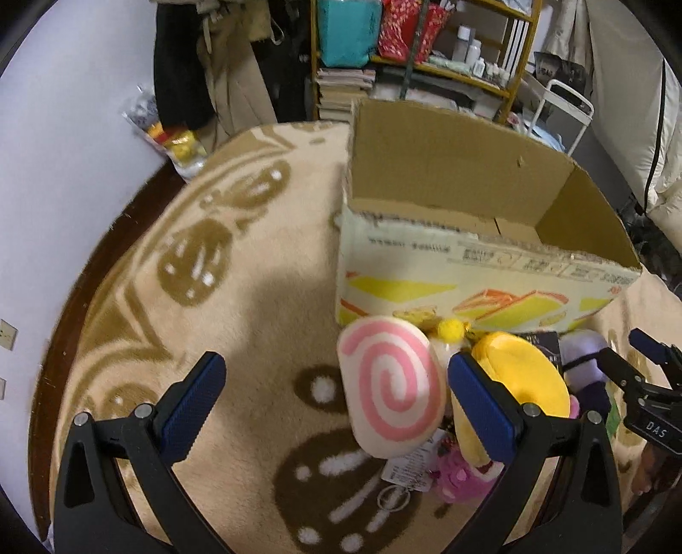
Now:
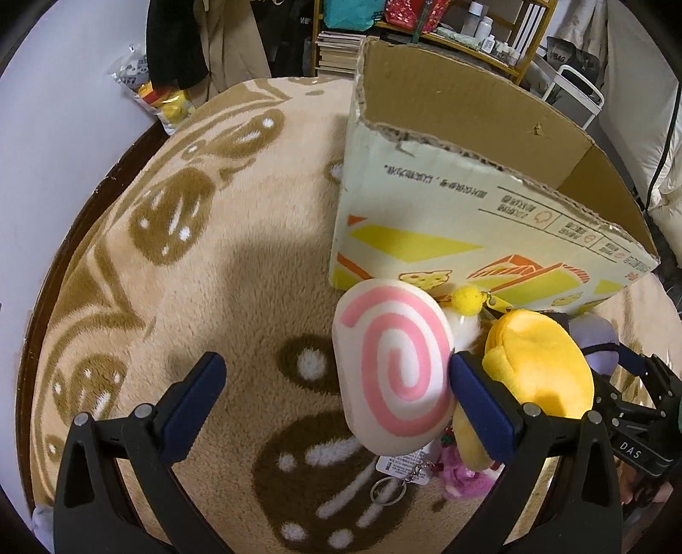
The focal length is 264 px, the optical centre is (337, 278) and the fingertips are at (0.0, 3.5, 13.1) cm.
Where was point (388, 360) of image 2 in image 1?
[380, 379]
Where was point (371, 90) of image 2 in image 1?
[363, 152]
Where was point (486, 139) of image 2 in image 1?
[471, 179]
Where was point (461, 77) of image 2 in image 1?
[444, 124]
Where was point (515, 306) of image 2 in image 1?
[500, 329]
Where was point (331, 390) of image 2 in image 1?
[341, 410]
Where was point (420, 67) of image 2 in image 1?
[406, 121]
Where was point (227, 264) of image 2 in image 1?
[248, 306]
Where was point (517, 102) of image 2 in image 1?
[498, 140]
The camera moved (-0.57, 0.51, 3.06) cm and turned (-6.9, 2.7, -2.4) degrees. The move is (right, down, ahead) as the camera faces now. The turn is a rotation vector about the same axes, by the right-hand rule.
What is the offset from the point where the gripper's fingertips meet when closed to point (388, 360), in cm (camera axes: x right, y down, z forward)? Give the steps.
Same point in image 1: (380, 379)
Lens distortion: small
Corrected for the turn = (380, 379) rotated by (6.9, -2.7, 2.4) degrees = (363, 345)
Parallax in x = 363 − 388 = -25 px
Pixels from centre = 363 − 337 = 26 px
Depth = (focal length × move right − pixels from centre × move ahead) / parallax = (264 × (-0.57) − 26 × 3.06) / (-25) = (-150.48 − 79.56) / (-25) = -230.04 / (-25) = 9.2 cm
Right of the camera ≈ 1.9 cm
Down from the camera ≈ 3.0 cm
Offset = (right, down, depth) − fingertips = (1.9, 3.0, 9.2) − (0.0, 3.5, 13.1) = (1.9, -0.5, -3.9) cm
Between the fingers? maybe
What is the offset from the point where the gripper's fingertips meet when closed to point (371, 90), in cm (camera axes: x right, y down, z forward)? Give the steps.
Same point in image 1: (363, 152)
Lens distortion: too large to triangulate
Depth by eye ≈ 16.3 cm
Right of the camera ≈ 2.6 cm
Down from the camera ≈ -14.3 cm
Offset = (right, down, depth) − fingertips = (2.6, -14.3, 16.3) − (0.0, 3.5, 13.1) = (2.6, -17.8, 3.2) cm
Between the fingers? no
